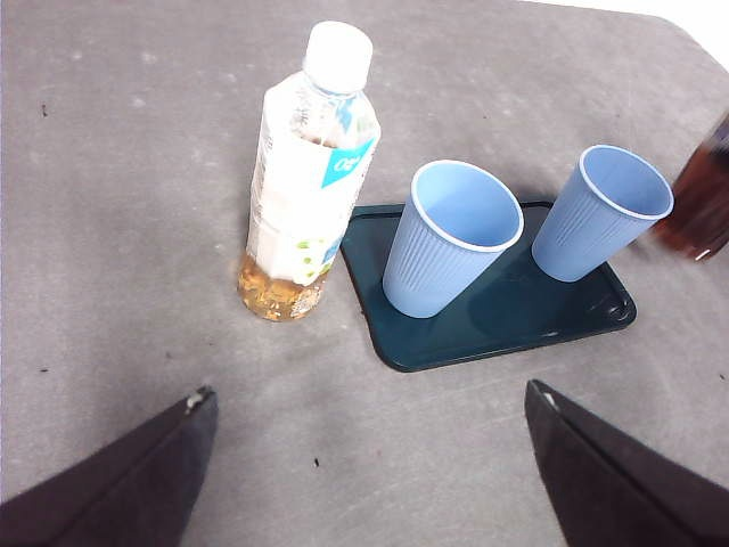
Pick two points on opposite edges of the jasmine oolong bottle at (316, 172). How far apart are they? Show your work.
Physical size ≈ 6.0 cm
Edges: (255, 163), (363, 179)
Apparent size = sqrt((363 - 255)^2 + (179 - 163)^2) = 109 px
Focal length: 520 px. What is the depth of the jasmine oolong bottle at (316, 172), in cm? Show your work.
Distance from the camera = focal length * physical size / apparent size = 520 * 6.0 / 109 = 28.6 cm
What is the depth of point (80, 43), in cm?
49.3
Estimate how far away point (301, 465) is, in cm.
33.2
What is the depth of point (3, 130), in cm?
41.3
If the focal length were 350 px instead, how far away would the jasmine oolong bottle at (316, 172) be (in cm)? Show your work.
Distance from the camera = focal length * physical size / apparent size = 350 * 6.0 / 109 = 19.3 cm
